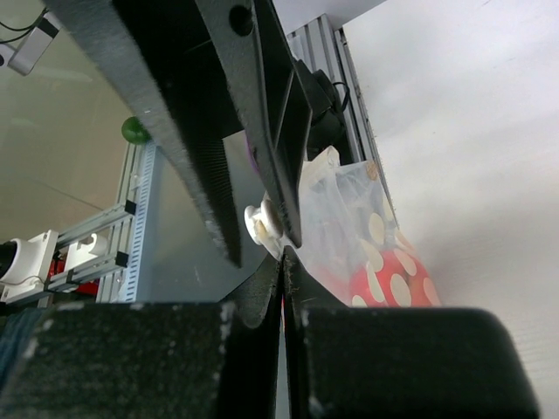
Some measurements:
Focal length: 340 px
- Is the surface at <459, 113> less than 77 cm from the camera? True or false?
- true
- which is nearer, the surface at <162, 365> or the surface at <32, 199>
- Going with the surface at <162, 365>.
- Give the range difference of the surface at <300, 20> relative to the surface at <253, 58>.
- Approximately 55.6 cm.
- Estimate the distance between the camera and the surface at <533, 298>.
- It's roughly 33.4 cm from the lens.
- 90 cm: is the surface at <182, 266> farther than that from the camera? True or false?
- false
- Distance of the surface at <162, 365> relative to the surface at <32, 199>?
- Around 173.1 cm.
